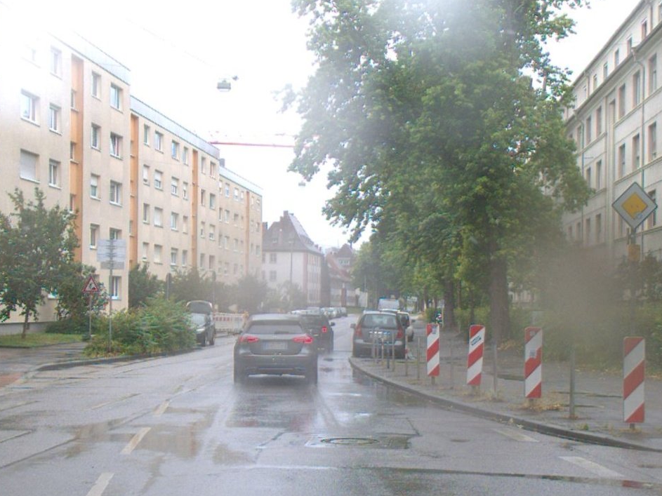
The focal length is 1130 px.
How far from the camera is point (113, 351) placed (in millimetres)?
39039

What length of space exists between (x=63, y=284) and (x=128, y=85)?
25.4 meters

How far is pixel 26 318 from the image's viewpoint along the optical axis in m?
48.0

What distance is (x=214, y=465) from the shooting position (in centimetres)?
1071

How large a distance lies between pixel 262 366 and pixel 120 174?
49.2 metres

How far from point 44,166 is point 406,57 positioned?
81.0ft

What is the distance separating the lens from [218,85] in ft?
125

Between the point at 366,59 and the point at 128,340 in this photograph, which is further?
the point at 366,59

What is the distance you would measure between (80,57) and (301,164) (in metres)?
22.7

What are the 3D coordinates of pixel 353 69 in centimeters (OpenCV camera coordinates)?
(82, -630, 4230)

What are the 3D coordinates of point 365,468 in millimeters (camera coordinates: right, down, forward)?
(693, 4235, 22685)

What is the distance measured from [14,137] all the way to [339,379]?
115 ft

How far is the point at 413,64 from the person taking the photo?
4037 centimetres

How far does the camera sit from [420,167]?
1627 inches

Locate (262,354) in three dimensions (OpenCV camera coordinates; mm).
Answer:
(-1373, 2055, 22812)

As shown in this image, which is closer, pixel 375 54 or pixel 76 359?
pixel 76 359

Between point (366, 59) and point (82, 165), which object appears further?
point (82, 165)

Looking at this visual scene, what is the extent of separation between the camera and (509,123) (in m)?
39.3

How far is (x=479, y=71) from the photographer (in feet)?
131

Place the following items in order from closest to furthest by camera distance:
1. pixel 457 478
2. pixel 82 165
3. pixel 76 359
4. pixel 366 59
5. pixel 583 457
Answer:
pixel 583 457, pixel 457 478, pixel 76 359, pixel 366 59, pixel 82 165

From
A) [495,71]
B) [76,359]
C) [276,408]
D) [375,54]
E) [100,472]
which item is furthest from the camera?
[375,54]

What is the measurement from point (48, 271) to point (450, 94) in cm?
1936

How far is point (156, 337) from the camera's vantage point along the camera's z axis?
1714 inches
